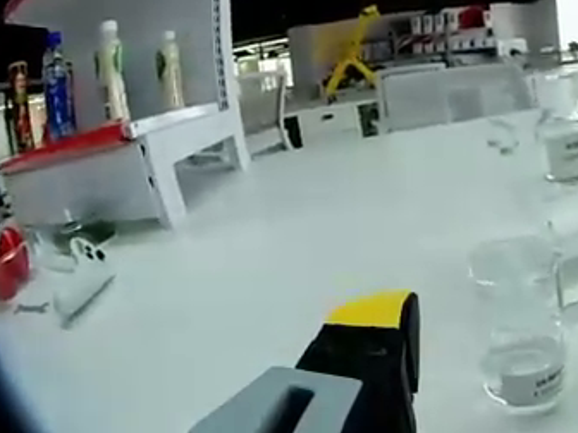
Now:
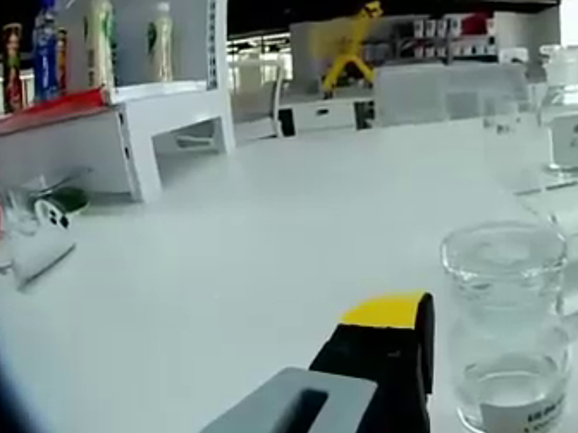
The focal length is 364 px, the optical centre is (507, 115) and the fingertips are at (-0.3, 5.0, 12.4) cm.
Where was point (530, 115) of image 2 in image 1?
[532, 134]
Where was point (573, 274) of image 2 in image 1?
[570, 270]
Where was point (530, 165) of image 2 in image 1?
[529, 177]
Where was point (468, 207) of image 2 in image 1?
[476, 211]
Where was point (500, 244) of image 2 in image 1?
[510, 253]
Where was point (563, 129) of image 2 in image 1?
[556, 147]
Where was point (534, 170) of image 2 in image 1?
[532, 182]
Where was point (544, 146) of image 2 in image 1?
[540, 161]
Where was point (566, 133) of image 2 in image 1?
[559, 150]
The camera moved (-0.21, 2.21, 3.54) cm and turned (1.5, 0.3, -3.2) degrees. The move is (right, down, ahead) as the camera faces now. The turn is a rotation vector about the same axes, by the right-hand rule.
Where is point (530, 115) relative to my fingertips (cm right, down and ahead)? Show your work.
In image 1: (532, 134)
Lens distortion: small
Corrected for the turn = (532, 134) rotated by (-1.5, -0.3, 3.2) degrees = (529, 145)
Disparity in y = 145 - 115 = 30 px
Pixels from centre = 145 - 115 = 30 px
Depth = (focal length * move down - pixels from centre * move ahead) / disparity = (364 * 2.21 - 30 * 3.54) / 30 = (804.44 - 106.2) / 30 = 698.24 / 30 = 23.3 cm
Right of the camera = (x - centre x) * depth / focal length = (530 - 507) * 23.3 / 364 = 1.5 cm
Down from the camera = (y - centre y) * depth / focal length = (115 - 115) * 23.3 / 364 = 0.0 cm
Offset = (right, down, depth) - fingertips = (1.5, 0.0, 23.3) - (-0.3, 5.0, 12.4) = (1.8, -5.0, 10.9) cm
Would closing now pinch that exact spot? no
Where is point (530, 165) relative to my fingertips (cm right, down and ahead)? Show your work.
In image 1: (529, 177)
Lens distortion: small
Corrected for the turn = (529, 177) rotated by (-1.5, -0.3, 3.2) degrees = (523, 188)
Disparity in y = 188 - 165 = 23 px
Pixels from centre = 188 - 115 = 73 px
Depth = (focal length * move down - pixels from centre * move ahead) / disparity = (364 * 2.21 - 73 * 3.54) / 23 = (804.44 - 258.42) / 23 = 546.02 / 23 = 23.7 cm
Right of the camera = (x - centre x) * depth / focal length = (530 - 507) * 23.7 / 364 = 1.5 cm
Down from the camera = (y - centre y) * depth / focal length = (165 - 115) * 23.7 / 364 = 3.3 cm
Offset = (right, down, depth) - fingertips = (1.5, 3.3, 23.7) - (-0.3, 5.0, 12.4) = (1.8, -1.7, 11.3) cm
Would closing now pinch that exact spot? no
